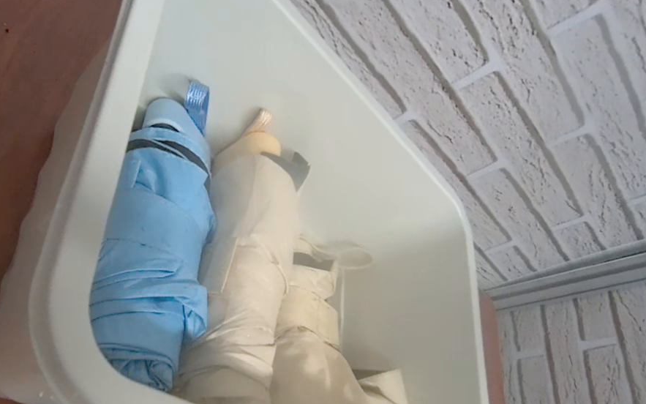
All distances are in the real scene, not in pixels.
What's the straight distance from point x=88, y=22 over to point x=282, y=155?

Approx. 6.6 inches.

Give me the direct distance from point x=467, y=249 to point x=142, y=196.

Approx. 9.7 inches.

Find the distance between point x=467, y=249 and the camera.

Approx. 15.2 inches.

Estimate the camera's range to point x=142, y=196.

Approx. 9.2 inches.

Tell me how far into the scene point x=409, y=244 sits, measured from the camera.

Approx. 16.1 inches.

